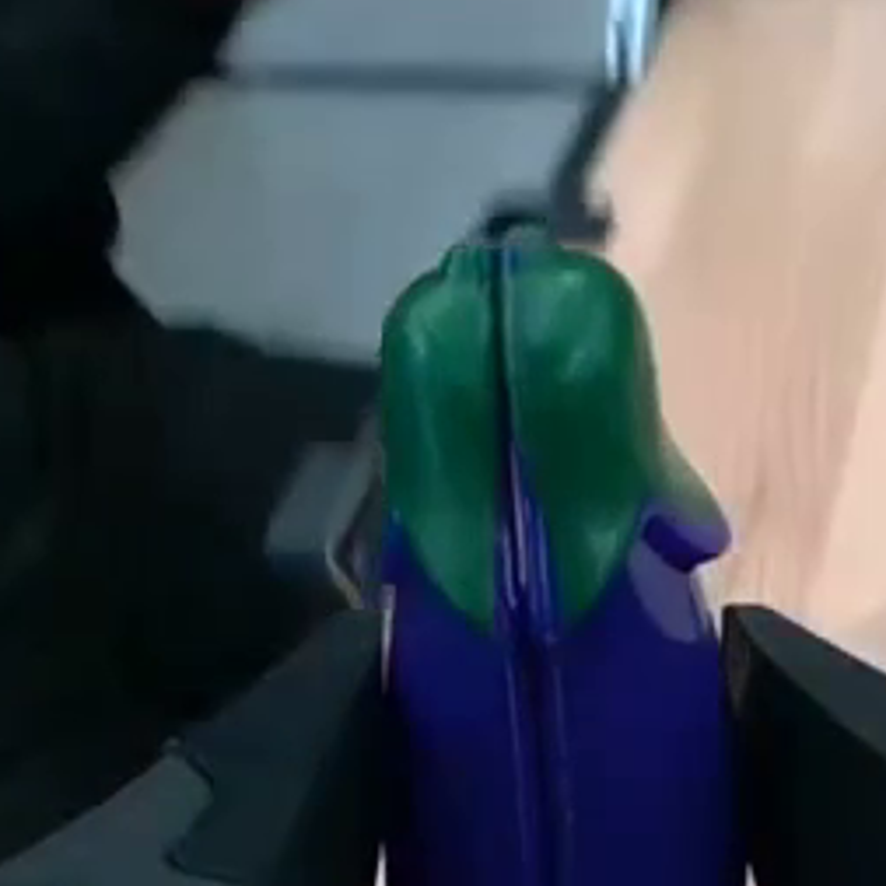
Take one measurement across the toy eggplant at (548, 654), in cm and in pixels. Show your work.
Actual span ~ 2.6 cm
Edges: (386, 657), (719, 652)
Span in the image = sqrt((719 - 386)**2 + (657 - 652)**2) = 333 px
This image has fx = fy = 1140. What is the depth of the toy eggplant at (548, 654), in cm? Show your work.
Depth = focal length * actual span / span in the image = 1140 * 2.6 / 333 = 8.9 cm
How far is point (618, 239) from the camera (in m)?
0.485
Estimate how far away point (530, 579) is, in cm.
8.3
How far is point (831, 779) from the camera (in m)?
0.080
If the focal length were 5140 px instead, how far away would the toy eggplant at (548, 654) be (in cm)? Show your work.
Depth = focal length * actual span / span in the image = 5140 * 2.6 / 333 = 40.1 cm
